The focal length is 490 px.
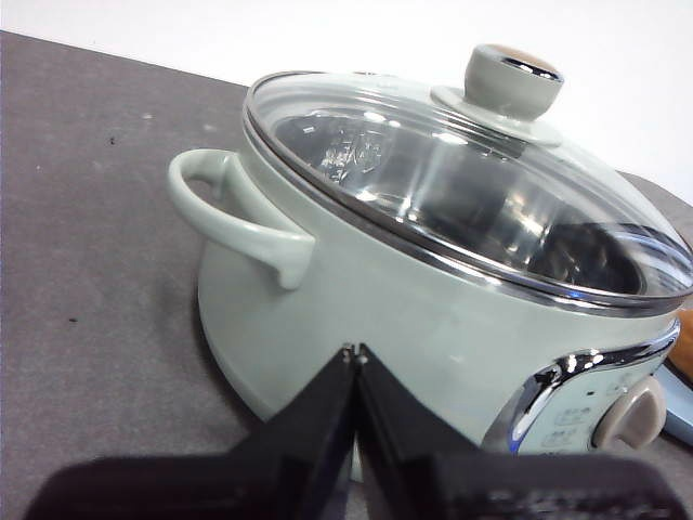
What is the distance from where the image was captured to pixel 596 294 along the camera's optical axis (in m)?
0.183

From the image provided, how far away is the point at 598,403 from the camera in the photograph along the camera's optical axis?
0.203m

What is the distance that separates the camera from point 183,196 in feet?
0.635

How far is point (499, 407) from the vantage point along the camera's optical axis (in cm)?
19.4

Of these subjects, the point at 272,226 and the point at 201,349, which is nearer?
the point at 272,226

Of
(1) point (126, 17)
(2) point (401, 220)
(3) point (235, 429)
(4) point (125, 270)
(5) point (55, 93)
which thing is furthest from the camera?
(1) point (126, 17)

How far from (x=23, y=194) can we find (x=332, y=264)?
0.273 metres

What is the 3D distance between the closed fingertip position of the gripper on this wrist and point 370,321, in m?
0.056

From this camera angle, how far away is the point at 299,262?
0.193m

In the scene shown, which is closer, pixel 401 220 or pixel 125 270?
pixel 401 220

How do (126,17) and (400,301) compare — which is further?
(126,17)

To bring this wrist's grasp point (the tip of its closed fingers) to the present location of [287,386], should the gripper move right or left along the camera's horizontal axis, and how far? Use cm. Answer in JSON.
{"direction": "left", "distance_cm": 2.9}

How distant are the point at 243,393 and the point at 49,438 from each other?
0.083 m

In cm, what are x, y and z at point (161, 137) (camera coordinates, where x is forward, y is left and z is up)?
(47.8, 18.7, 12.0)

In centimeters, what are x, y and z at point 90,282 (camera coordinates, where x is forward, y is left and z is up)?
(29.4, 15.7, -1.3)

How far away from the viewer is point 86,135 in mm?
434

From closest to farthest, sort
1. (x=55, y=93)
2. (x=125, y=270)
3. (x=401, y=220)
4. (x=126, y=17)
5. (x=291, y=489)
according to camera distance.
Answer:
(x=291, y=489)
(x=401, y=220)
(x=125, y=270)
(x=55, y=93)
(x=126, y=17)

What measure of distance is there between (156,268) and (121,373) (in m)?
0.089

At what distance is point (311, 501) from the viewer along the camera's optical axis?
7.5 centimetres

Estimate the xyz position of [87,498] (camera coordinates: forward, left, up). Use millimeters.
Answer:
(52, 28, -25)

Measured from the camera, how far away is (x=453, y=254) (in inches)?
6.78

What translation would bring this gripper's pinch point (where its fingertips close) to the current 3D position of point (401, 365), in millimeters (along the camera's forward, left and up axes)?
(57, -18, -14)

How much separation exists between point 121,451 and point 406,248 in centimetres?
15.7

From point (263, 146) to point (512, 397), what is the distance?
144mm

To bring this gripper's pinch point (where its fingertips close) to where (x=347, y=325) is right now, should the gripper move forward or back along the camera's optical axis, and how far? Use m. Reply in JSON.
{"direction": "forward", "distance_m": 0.060}

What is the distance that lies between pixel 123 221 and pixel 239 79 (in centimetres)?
41.9

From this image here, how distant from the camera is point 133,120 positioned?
489 mm
